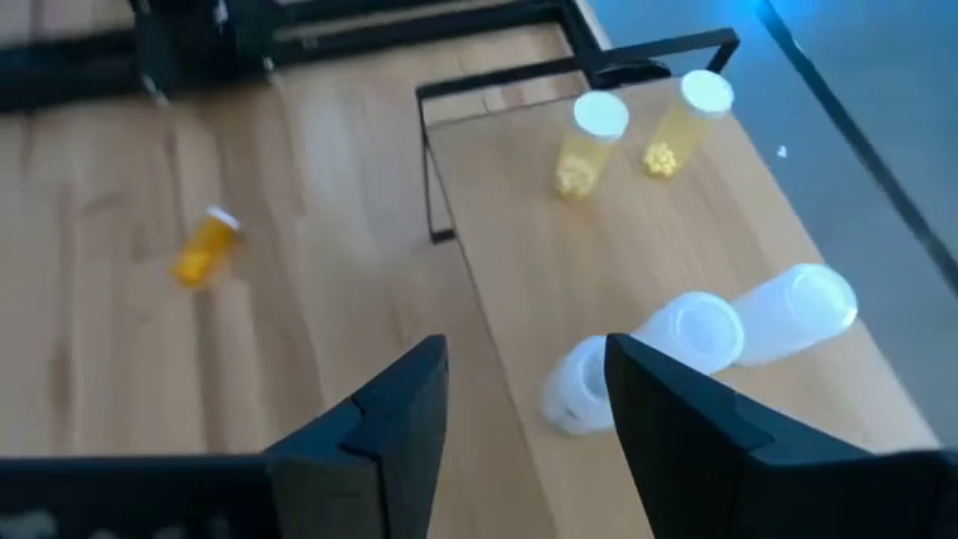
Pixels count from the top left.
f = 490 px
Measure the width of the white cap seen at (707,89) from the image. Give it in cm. About 2.7 cm, judging by the image.
